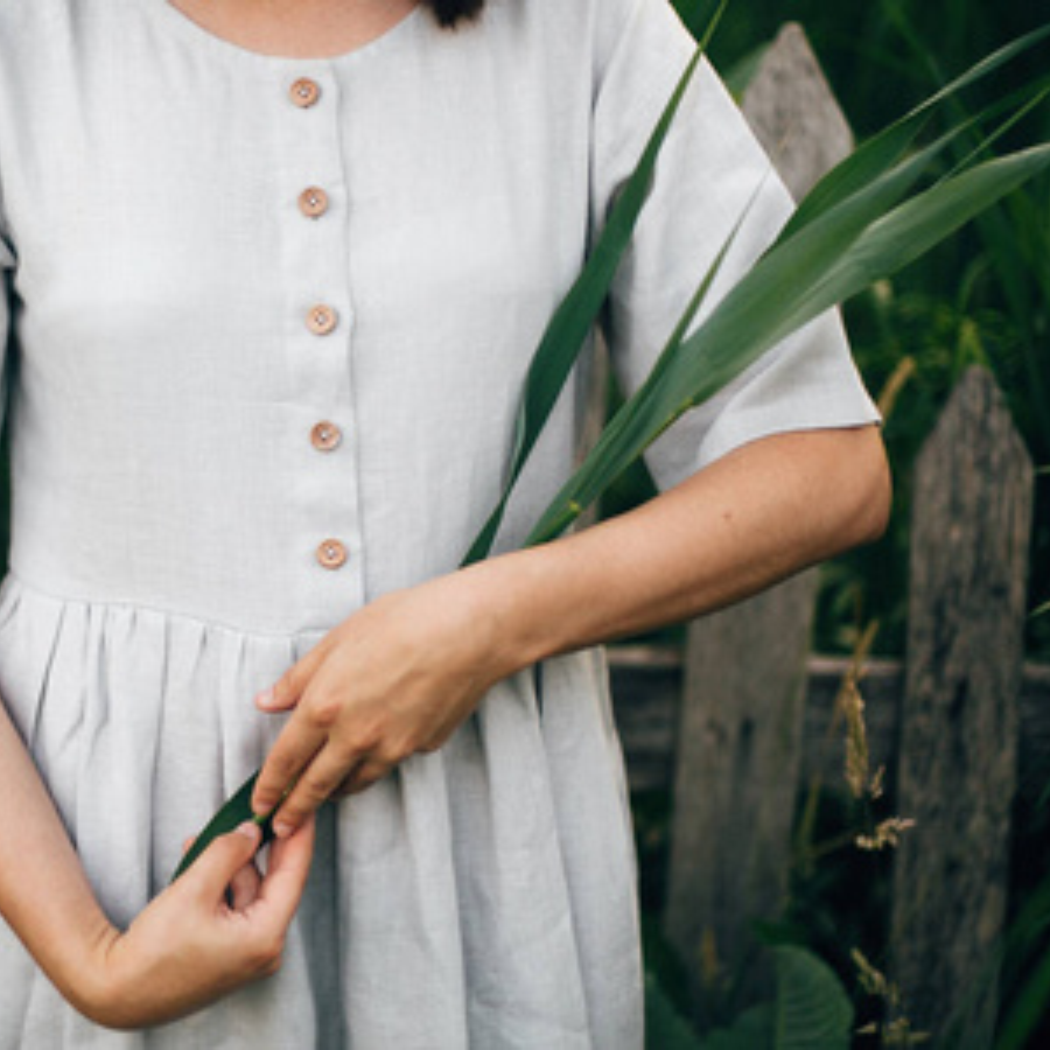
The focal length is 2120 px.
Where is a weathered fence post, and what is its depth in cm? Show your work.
Pixel: (750, 642)
Opposite edges: (708, 964), (806, 40)
Span in pixels = √((806 − 708)² + (964 − 40)²) = 929 px
Real span ≈ 68.9 cm
Depth = focal length × real span ÷ span in pixels = 2120 × 68.9 ÷ 929 = 157.2 cm
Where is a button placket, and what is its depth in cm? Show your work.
Pixel: (323, 348)
Opposite edges: (309, 68), (330, 621)
Span in pixels = √((330 − 309)² + (621 − 68)²) = 553 px
Real span ≈ 26.8 cm
Depth = focal length × real span ÷ span in pixels = 2120 × 26.8 ÷ 553 = 102.7 cm
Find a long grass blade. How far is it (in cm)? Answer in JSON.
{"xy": [789, 309], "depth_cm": 94.7}
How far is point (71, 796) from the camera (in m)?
1.07
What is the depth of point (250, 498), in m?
1.04
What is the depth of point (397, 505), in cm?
104.3
